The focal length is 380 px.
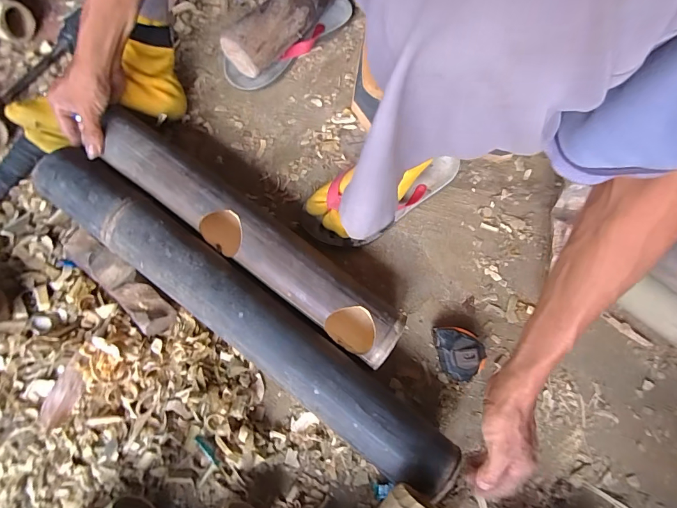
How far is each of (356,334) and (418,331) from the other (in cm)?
8.6

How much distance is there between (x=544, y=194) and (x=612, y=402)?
0.996 feet

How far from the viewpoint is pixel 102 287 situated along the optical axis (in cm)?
48.9

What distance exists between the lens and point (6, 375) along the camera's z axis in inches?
17.19

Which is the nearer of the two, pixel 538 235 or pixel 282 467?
pixel 282 467

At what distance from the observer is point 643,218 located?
272 mm

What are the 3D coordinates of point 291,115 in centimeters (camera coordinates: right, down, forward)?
(-7.2, -20.9, 58.7)

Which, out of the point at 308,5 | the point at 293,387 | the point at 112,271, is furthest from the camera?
the point at 308,5

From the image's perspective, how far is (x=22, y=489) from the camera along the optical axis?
43.0 cm

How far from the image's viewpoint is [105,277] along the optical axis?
48.7 centimetres

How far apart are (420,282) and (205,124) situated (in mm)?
394

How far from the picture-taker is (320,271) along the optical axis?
45.9 centimetres

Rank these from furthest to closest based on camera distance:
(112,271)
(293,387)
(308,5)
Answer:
(308,5) > (112,271) > (293,387)

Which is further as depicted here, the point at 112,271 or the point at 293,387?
the point at 112,271

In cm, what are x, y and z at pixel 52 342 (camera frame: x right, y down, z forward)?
(-34.4, 10.8, 44.7)

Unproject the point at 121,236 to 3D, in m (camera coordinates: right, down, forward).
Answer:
(-0.256, -0.019, 0.445)

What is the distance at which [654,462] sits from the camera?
0.480m

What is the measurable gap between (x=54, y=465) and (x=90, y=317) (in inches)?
7.10

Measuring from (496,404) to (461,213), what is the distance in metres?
0.296

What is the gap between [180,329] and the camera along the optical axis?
492 millimetres

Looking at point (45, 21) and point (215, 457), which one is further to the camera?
point (45, 21)

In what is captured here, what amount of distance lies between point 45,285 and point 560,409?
0.692 metres

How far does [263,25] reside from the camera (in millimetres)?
532
